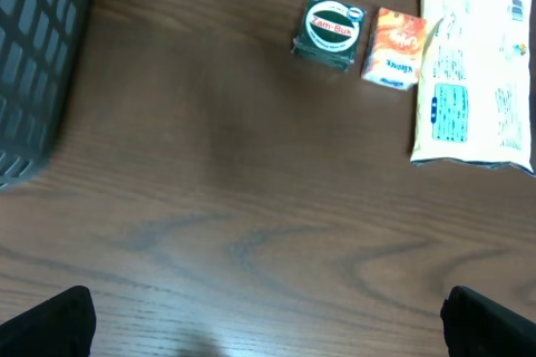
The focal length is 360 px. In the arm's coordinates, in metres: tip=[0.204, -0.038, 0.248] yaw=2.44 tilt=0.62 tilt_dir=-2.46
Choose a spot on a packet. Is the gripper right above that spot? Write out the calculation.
Packet: at (475, 80)
Going straight down, the gripper lands at: (228, 256)
Error right in the image ≈ 0.242 m
Error up in the image ≈ 0.177 m
Image right, in the arm's axes = (cos(yaw), sin(yaw)) = (cos(2.44), sin(2.44)) = (-0.764, 0.645)
Image up, in the arm's axes = (-sin(yaw), cos(yaw)) = (-0.645, -0.764)
Move = error right · image right + error up · image up = 0.242 · (-0.764, 0.645) + 0.177 · (-0.645, -0.764) = (-0.299, 0.021) m
Target = tip + move = (0.204, -0.038) + (-0.299, 0.021) = (-0.095, -0.017) m
Length of the move = √((-0.299)² + 0.021²) = 0.300 m
Lined up (within 0.02 m)? 0.300 ≥ 0.02, so no
